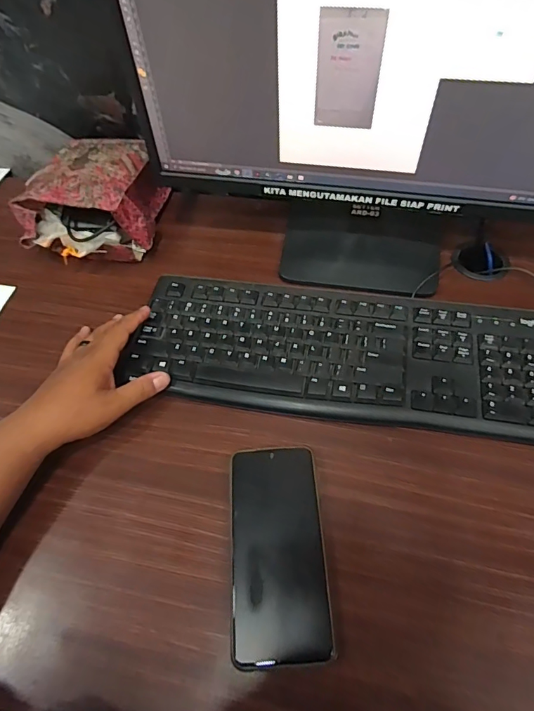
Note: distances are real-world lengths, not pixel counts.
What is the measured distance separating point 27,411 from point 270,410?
221mm

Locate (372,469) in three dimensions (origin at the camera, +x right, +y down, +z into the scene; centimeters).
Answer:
(9.6, 10.4, 39.6)

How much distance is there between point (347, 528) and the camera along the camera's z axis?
371 millimetres

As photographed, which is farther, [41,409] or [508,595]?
[41,409]

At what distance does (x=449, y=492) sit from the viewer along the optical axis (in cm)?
38.3

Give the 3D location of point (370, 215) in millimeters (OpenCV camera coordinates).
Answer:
(130, -176, 546)

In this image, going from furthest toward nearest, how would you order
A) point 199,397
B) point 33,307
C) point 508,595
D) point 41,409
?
point 33,307, point 199,397, point 41,409, point 508,595

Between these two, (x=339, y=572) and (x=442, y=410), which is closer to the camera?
(x=339, y=572)

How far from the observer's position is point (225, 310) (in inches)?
19.07

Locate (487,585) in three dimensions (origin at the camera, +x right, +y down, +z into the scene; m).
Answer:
(0.174, 0.182, 0.343)

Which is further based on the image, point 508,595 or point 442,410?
point 442,410

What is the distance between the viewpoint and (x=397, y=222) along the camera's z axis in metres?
0.54

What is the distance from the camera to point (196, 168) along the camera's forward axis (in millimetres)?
498

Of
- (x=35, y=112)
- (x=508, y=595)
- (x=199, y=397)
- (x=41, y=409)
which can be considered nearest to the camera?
(x=508, y=595)

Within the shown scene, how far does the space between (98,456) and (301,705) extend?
26.6 centimetres

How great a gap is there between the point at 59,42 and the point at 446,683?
0.75 m

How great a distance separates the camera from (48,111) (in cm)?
59.9

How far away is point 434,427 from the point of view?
1.332ft

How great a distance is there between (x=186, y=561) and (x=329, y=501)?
5.19 inches

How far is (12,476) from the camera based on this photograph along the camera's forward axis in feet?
1.20

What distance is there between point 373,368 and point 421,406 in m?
0.06

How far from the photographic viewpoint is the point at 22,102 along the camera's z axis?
0.60 m

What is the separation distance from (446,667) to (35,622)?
32.0cm
